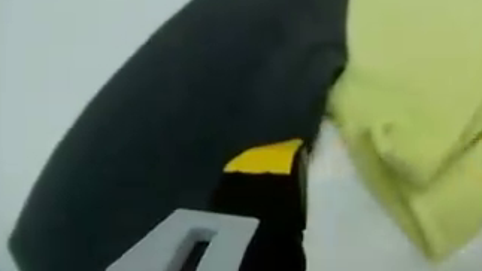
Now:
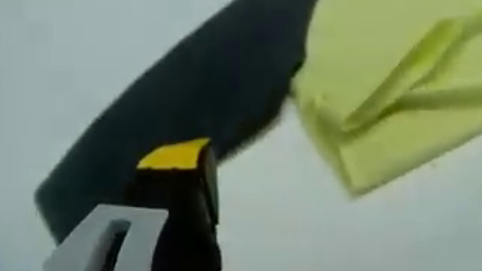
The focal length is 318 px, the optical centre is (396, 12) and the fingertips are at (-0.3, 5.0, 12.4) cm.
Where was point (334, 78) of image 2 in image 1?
[401, 92]
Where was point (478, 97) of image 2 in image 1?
out of view
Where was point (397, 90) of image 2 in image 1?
out of view
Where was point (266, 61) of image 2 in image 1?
[296, 56]
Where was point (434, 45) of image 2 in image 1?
out of view
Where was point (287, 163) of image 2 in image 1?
[338, 218]
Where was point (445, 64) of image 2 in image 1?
out of view
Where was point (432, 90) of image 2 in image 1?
out of view
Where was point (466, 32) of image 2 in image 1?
out of view
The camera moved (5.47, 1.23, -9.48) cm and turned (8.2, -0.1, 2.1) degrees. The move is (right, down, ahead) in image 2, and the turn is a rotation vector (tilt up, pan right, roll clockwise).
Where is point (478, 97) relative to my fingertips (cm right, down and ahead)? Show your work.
Same point in image 1: out of view, so can't triangulate
Depth ≈ 27.3 cm
Right of the camera ≈ 7.4 cm
Down from the camera ≈ 7.7 cm
From the fingertips = (right, down, depth) − fingertips = (7.4, 7.7, 27.3) − (-0.3, 5.0, 12.4) = (7.7, 2.7, 14.9) cm
Between the fingers? no
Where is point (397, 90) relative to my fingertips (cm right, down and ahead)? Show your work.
Same point in image 1: out of view, so can't triangulate
Depth ≈ 25.2 cm
Right of the camera = (x − centre x) × depth ÷ focal length = (397 − 396) × 25.2 ÷ 318 = 0.1 cm
Down from the camera = (y − centre y) × depth ÷ focal length = (90 − 12) × 25.2 ÷ 318 = 6.2 cm
From the fingertips = (right, down, depth) − fingertips = (0.1, 6.2, 25.2) − (-0.3, 5.0, 12.4) = (0.4, 1.2, 12.8) cm
Between the fingers? no
